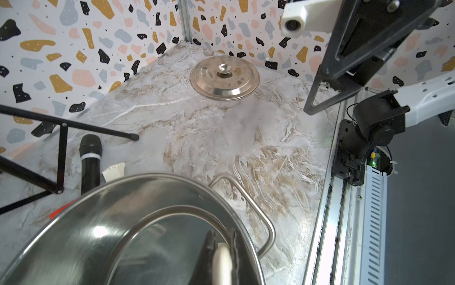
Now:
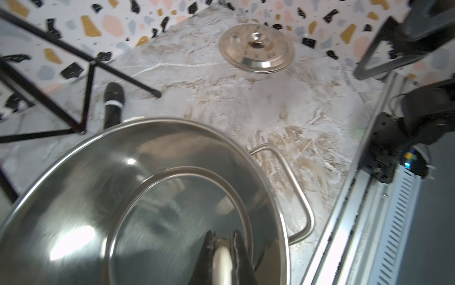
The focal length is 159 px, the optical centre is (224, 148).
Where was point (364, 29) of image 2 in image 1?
[315, 49]
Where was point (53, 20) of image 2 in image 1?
[21, 85]
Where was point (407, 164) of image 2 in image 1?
[373, 163]
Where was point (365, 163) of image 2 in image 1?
[337, 169]
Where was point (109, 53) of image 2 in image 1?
[83, 104]
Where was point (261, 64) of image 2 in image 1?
[231, 92]
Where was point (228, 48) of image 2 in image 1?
[198, 82]
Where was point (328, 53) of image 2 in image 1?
[289, 72]
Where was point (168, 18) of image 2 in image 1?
[138, 61]
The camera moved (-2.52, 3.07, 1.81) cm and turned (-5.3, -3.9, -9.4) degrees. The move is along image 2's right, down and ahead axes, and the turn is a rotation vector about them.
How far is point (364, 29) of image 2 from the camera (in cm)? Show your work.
Same point in image 1: (315, 49)
Lens distortion: small, but non-square pixels can throw off triangulation
Depth ≈ 52.3 cm
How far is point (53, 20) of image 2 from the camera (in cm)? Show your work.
Same point in image 1: (21, 85)
Lens distortion: small, but non-square pixels can throw off triangulation
Depth ≈ 39.2 cm
